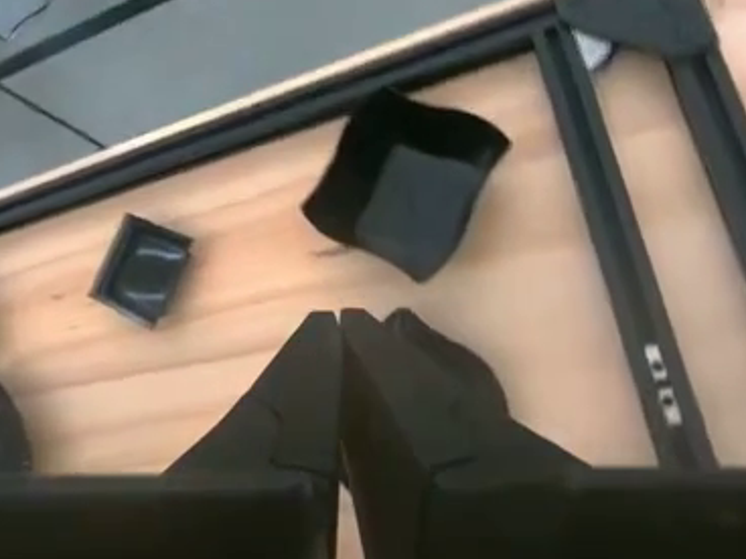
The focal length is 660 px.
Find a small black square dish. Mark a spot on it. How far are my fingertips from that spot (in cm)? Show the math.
Where the fingertips would meet: pixel (342, 338), depth: about 10.9 cm
Small black square dish: pixel (146, 262), depth: about 43.4 cm
Ahead = object depth - fingertip depth = 43.4 - 10.9 = 32.5 cm
Right of the fingertips: about -9.8 cm
Down from the fingertips: about 0.5 cm
Total distance = sqrt(ahead^2 + right^2 + down^2) = sqrt(32.5^2 + (-9.8)^2 + 0.5^2) = 33.9 cm
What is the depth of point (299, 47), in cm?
149.3
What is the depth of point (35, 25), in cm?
200.1
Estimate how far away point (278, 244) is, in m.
0.400
